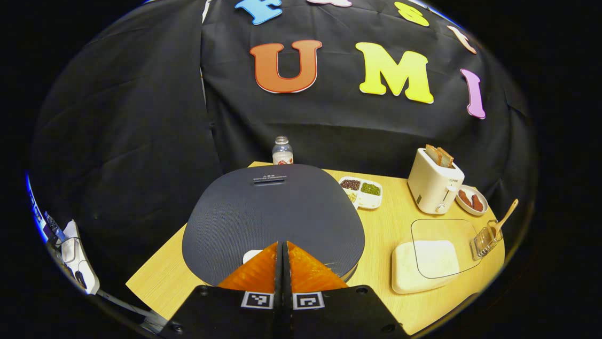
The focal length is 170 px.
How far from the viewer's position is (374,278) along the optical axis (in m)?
0.238

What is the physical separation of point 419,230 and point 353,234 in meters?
0.238

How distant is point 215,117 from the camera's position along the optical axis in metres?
0.780

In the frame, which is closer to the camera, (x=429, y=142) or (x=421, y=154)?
(x=421, y=154)

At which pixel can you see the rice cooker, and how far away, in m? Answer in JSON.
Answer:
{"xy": [273, 216], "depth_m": 0.174}

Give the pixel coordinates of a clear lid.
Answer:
[442, 243]

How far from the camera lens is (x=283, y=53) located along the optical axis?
1.925 ft

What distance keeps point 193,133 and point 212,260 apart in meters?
0.784

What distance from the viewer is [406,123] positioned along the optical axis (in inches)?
23.53

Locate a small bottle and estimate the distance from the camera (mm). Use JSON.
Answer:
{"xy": [282, 152], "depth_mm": 472}

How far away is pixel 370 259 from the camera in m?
0.286

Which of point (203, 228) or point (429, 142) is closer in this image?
point (203, 228)

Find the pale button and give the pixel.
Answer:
[250, 255]

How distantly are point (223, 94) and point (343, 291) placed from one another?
90.9 centimetres

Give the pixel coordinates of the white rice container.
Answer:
[423,257]

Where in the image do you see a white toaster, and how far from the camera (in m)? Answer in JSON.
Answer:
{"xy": [434, 182], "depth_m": 0.348}

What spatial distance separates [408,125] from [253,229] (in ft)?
2.397

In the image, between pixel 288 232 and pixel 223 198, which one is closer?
pixel 288 232

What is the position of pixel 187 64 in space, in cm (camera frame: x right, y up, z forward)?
(-54.0, 60.1, 53.9)

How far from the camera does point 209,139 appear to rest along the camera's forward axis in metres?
0.775

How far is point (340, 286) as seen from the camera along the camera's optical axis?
7.3 centimetres

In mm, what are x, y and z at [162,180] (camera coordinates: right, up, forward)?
(-643, -51, 597)

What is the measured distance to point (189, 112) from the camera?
2.124ft
